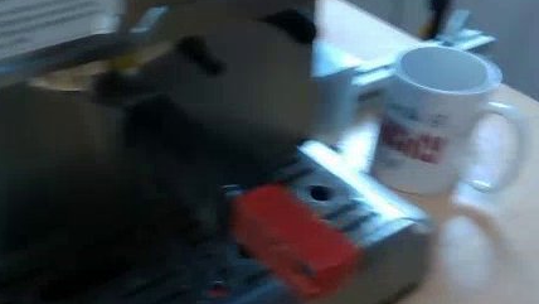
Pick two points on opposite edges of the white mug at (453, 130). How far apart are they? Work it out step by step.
True size ≈ 11.4 cm
Edge pixels: (442, 192), (469, 52)
Size in pixels = √((469 − 442)² + (192 − 52)²) = 143 px
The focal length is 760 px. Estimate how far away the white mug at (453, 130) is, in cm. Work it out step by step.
Depth = focal length × true size ÷ size in pixels = 760 × 11.4 ÷ 143 = 60.6 cm
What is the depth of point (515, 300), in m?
0.527
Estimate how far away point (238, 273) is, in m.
0.450
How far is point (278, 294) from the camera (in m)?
0.439
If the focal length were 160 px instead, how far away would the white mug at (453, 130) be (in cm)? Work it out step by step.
Depth = focal length × true size ÷ size in pixels = 160 × 11.4 ÷ 143 = 12.8 cm
